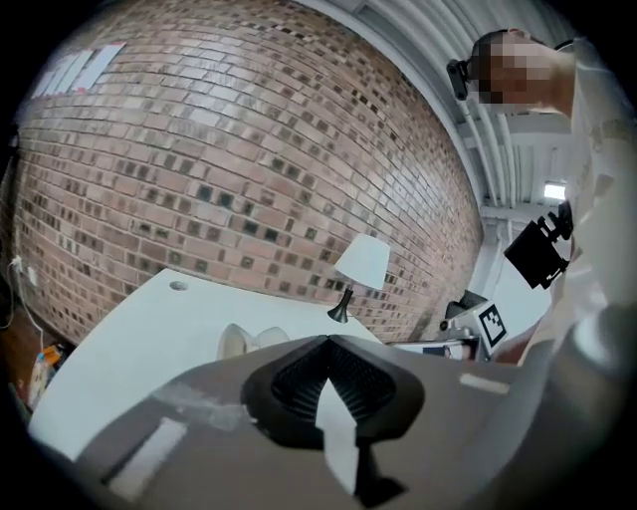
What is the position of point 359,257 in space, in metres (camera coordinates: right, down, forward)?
(0.137, -0.002, 0.527)

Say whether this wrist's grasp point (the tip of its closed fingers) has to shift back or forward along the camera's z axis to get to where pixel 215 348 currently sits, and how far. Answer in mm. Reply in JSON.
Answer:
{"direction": "forward", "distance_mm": 132}

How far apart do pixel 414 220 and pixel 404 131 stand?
54.0cm

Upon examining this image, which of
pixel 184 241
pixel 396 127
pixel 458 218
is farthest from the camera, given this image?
pixel 458 218

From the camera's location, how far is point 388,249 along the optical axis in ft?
1.781

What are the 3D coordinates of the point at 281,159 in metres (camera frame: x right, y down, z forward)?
(-0.142, -0.346, 0.465)

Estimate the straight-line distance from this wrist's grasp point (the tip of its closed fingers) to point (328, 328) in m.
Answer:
0.451

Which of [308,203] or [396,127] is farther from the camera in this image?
[396,127]

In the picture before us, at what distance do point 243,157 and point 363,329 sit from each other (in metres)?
0.801

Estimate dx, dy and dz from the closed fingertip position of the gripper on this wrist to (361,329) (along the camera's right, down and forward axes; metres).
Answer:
(0.164, 0.252, 0.488)

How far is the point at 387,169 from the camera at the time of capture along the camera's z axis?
66.3 centimetres

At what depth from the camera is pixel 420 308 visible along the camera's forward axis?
1182 mm

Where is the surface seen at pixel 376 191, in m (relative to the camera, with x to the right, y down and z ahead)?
(0.265, -0.320, 0.666)

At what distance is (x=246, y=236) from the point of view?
485 mm

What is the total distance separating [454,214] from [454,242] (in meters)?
0.290

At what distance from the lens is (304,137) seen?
1.550 feet

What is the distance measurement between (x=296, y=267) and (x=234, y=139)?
0.514 m

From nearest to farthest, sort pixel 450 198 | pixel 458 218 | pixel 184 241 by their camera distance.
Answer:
1. pixel 184 241
2. pixel 450 198
3. pixel 458 218

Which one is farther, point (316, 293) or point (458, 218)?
point (458, 218)

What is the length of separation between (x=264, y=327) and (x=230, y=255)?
27.2cm

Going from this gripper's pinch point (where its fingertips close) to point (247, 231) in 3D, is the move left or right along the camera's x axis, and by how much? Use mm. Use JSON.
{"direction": "left", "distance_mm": 263}

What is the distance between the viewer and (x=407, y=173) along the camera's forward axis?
2.384ft

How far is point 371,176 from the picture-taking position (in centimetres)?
63.4

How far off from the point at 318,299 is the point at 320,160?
1.926 feet

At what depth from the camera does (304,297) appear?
0.640 metres

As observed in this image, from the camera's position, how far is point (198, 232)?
41.2 cm

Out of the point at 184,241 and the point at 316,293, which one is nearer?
the point at 184,241
